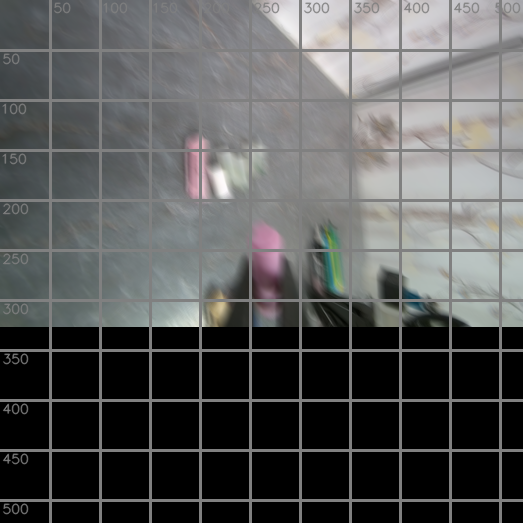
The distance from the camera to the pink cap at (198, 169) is 17.0 centimeters.
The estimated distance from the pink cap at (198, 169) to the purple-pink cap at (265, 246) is 12.4 centimeters.
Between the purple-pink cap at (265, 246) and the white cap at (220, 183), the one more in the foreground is the purple-pink cap.
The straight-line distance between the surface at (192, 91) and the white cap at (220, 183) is 9.2 centimeters.
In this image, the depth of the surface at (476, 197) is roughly 54.0 centimeters.
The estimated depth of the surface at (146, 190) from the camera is 14.5 centimeters.
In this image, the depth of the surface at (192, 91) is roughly 18.6 centimeters.
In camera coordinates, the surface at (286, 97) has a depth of 32.3 centimeters.
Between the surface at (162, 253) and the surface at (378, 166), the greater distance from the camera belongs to the surface at (378, 166).
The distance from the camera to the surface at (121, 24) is 14.4 centimeters.
